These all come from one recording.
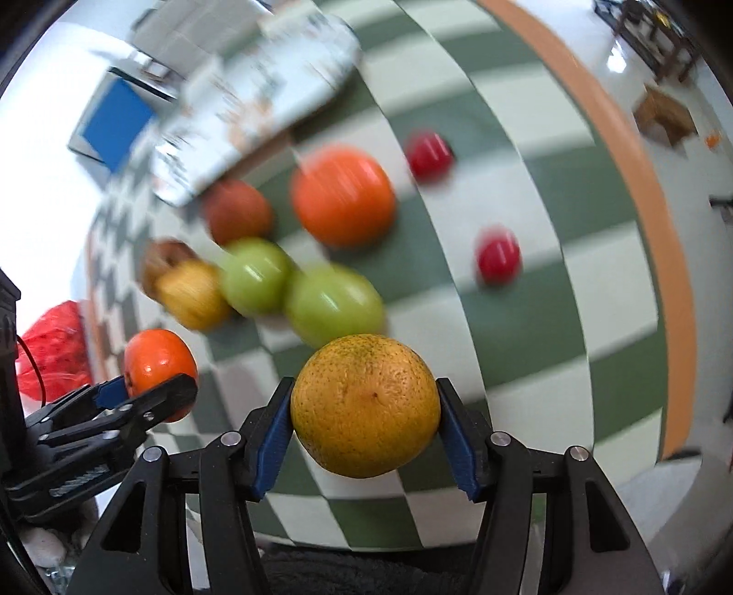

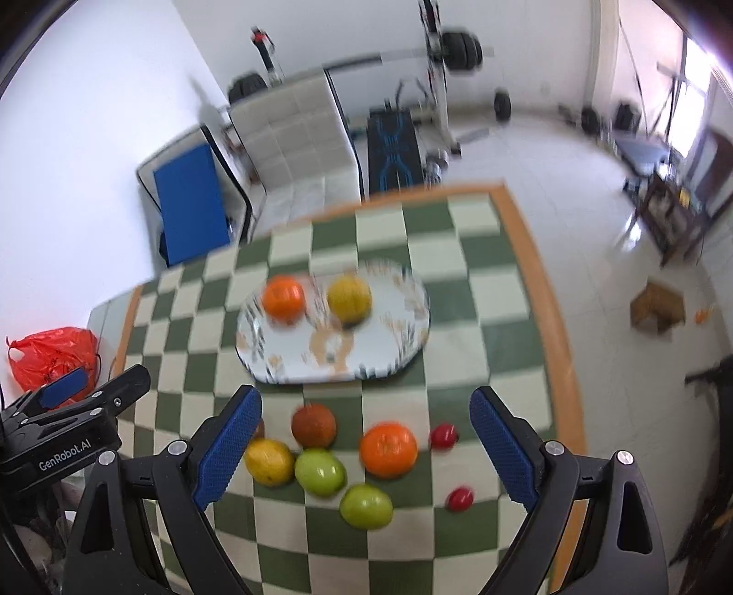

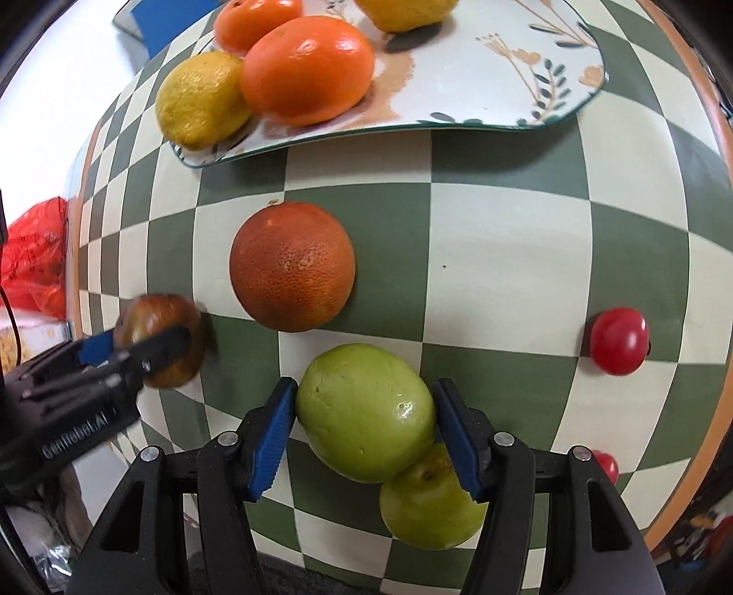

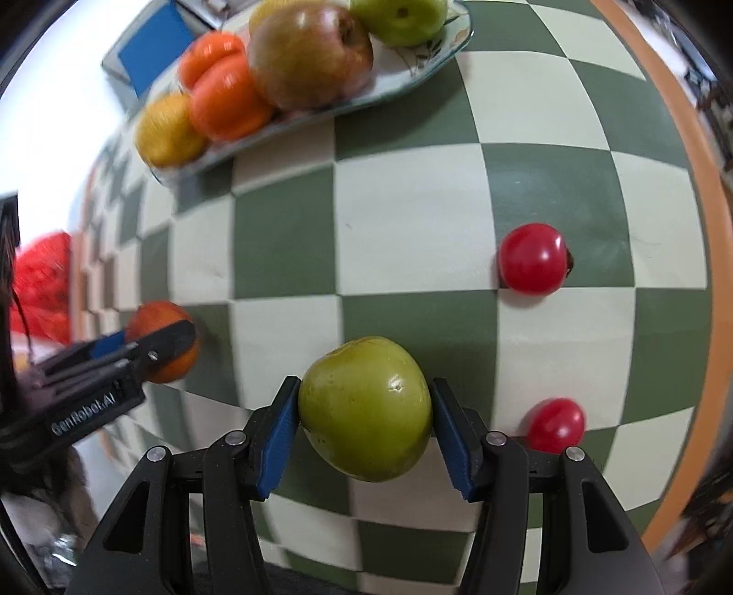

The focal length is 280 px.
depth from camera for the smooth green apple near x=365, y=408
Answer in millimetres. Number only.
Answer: 89
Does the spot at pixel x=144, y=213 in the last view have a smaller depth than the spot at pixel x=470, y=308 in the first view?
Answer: No
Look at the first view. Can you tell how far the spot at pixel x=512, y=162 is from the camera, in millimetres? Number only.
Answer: 149
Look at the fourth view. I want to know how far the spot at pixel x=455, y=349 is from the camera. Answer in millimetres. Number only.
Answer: 121
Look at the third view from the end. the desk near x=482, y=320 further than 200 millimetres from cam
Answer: Yes
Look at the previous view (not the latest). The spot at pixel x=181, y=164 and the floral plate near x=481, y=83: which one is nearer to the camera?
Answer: floral plate near x=481, y=83
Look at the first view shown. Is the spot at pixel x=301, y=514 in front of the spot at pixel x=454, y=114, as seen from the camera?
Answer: No
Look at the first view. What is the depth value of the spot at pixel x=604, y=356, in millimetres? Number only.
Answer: 136
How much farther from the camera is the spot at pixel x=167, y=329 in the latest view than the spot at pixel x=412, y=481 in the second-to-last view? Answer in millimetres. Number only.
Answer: 28
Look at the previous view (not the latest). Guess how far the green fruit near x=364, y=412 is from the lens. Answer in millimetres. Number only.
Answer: 90
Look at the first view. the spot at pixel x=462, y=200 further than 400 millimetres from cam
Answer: No
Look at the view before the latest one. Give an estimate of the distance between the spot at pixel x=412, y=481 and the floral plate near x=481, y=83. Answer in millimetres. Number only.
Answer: 175
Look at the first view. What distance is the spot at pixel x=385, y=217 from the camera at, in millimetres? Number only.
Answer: 165
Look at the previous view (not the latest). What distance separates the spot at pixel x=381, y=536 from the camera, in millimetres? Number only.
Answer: 144
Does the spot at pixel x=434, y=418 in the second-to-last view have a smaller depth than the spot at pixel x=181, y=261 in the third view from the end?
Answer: Yes
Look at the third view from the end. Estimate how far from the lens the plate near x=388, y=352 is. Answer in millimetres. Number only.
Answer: 345
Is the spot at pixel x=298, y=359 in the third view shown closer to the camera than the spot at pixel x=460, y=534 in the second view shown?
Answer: Yes
